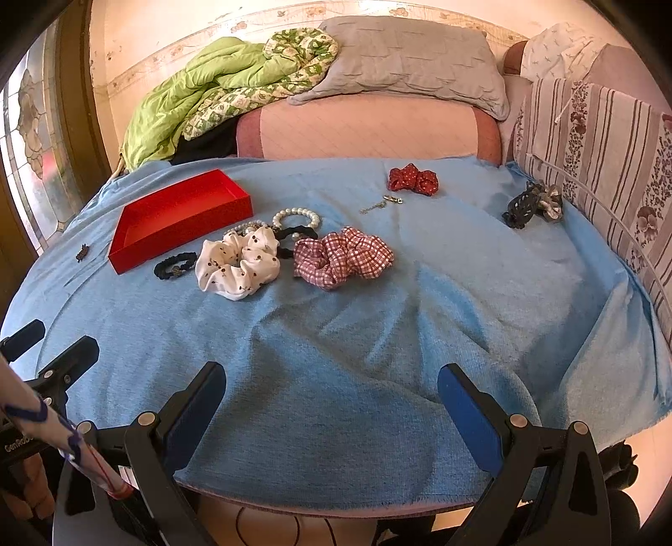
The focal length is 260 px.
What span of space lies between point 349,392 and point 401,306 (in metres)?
0.091

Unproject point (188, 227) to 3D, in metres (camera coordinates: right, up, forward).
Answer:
(-0.203, 0.089, 0.319)

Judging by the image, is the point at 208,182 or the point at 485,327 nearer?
the point at 485,327

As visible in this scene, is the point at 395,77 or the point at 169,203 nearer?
the point at 169,203

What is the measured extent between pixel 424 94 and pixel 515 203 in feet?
1.572

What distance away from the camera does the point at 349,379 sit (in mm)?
166

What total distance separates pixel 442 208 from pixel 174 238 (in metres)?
0.404

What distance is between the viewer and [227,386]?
0.165m

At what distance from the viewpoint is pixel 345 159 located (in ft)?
1.879

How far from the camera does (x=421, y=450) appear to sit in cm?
13.2

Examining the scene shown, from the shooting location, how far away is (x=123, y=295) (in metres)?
0.248

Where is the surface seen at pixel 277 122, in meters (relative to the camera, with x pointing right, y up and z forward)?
(-0.151, 0.469, 0.603)

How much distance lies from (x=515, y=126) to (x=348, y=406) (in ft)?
2.755

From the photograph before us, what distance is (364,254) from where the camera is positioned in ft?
0.757

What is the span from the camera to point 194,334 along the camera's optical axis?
0.203 m

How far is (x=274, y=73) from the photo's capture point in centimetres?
51.8

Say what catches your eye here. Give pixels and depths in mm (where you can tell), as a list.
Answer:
- empty red tray [126, 258]: 279 mm
- black hair tie [174, 266]
- small dark clip [82, 253]
- red dotted scrunchie [413, 179]: 388 mm
- white dotted scrunchie [237, 265]: 244 mm
- red checked scrunchie [342, 256]: 220 mm
